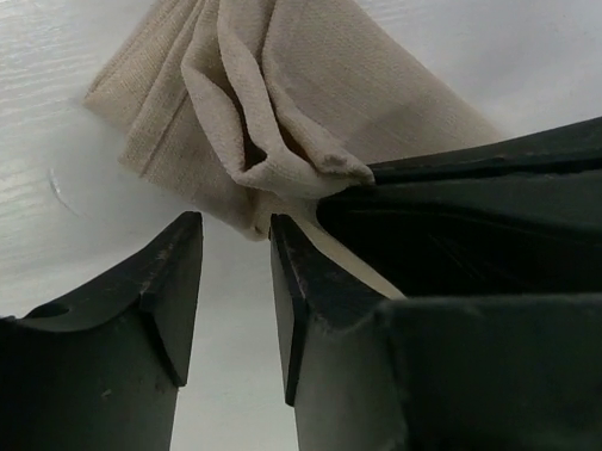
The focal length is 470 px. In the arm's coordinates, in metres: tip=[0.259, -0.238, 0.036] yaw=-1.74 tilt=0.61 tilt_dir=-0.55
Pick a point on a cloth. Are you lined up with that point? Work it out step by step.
Cloth: pixel (256, 92)
Spot straight below the gripper: (226, 204)
Error right in the picture ≈ 0.003 m
Error up in the picture ≈ 0.044 m
Picture right, in the arm's axes = (cos(yaw), sin(yaw)) = (cos(-1.74), sin(-1.74)) = (-0.168, -0.986)
Picture up, in the arm's axes = (-sin(yaw), cos(yaw)) = (0.986, -0.168)
Move = error right * picture right + error up * picture up = 0.003 * (-0.168, -0.986) + 0.044 * (0.986, -0.168) = (0.043, -0.010) m
Target = tip + move = (0.259, -0.238) + (0.043, -0.010) = (0.302, -0.248) m
Length of the move = sqrt(0.043^2 + (-0.010)^2) = 0.044 m
Lined up (within 0.02 m)? 0.044 >= 0.02, so no
